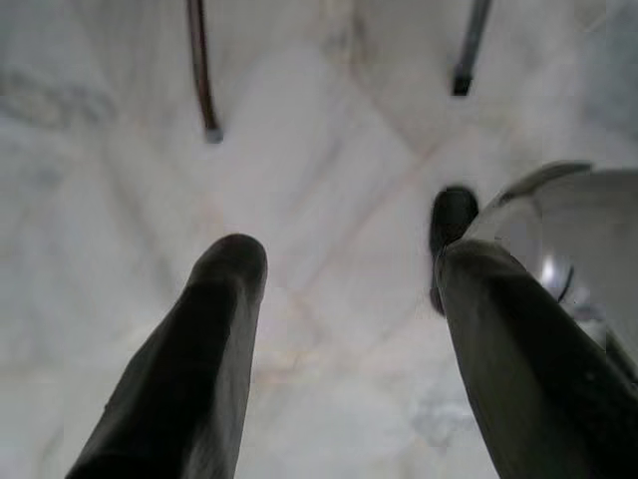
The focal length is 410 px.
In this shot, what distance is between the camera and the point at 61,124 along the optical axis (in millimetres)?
639

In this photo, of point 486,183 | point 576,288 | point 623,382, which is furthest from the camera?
point 486,183

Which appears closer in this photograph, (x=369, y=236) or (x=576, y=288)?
(x=576, y=288)

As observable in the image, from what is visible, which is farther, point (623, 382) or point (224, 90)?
point (224, 90)

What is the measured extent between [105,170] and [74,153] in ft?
0.19

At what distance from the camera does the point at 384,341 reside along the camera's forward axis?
2.047 feet

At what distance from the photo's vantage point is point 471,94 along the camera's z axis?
57.7 centimetres

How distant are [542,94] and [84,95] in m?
0.68

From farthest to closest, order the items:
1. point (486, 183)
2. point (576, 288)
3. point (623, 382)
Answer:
point (486, 183)
point (576, 288)
point (623, 382)

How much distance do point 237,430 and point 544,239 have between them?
0.801 feet

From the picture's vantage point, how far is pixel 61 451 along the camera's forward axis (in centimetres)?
72.7

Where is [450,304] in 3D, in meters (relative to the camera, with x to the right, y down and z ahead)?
(0.031, 0.016, 0.097)

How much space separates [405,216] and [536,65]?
277 mm

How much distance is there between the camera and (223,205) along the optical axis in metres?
0.62

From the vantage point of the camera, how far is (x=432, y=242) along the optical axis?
0.60 metres

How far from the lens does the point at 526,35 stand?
564 mm

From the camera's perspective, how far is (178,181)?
0.62 m

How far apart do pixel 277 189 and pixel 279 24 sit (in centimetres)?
24.0

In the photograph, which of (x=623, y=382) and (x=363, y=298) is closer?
(x=623, y=382)

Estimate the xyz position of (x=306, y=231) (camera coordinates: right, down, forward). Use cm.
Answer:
(-2.0, -1.0, 61.7)

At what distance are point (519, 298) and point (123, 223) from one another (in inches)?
26.35

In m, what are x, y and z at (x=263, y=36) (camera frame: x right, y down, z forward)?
(-0.082, -0.296, 0.598)

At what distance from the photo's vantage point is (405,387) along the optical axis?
2.062 feet
